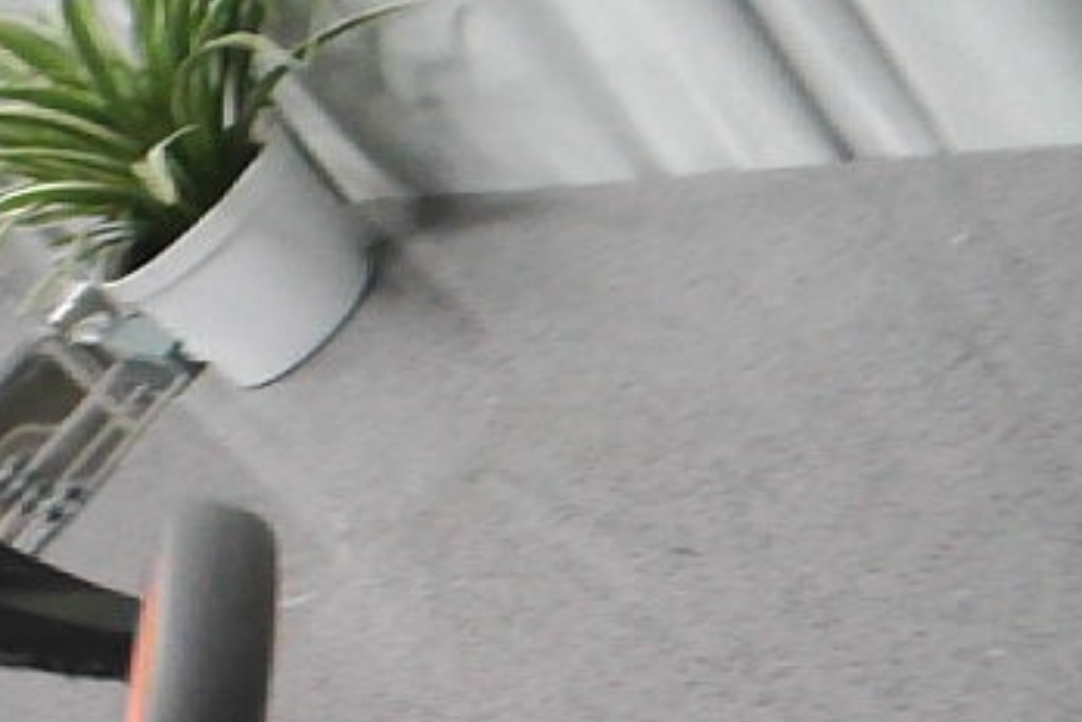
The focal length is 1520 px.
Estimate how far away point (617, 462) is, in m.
0.753
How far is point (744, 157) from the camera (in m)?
0.874
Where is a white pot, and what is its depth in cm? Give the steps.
Position in the image: (256, 284)
Endpoints: (182, 343), (341, 199)
Size in pixels = √((341 − 182)² + (343 − 199)²) = 215 px
True size ≈ 16.0 cm
Distance = focal length × true size / size in pixels = 1520 × 16.0 / 215 = 113.1 cm
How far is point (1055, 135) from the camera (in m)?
0.699
